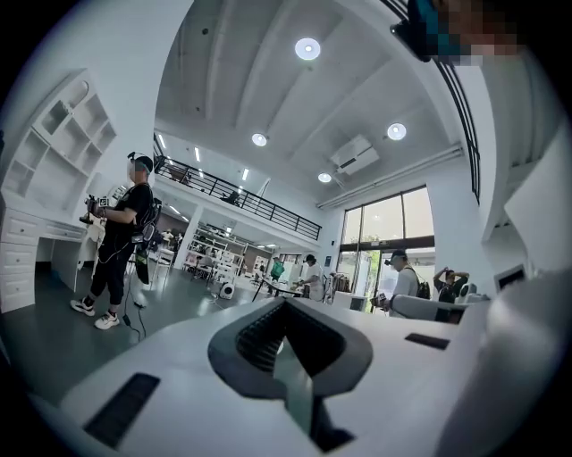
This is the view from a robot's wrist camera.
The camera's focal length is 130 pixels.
Checking: how far is point (325, 214) from point (215, 309) in feet? Round it. Tell me briefly. -> I'd say 20 ft.
What's the z-distance of point (325, 214) from the camera in feet? Round it. Tell me briefly. -> Estimated at 22 ft.
How distant is point (235, 298) from point (201, 122) in feet? Round it. Tell me briefly. -> 25 ft
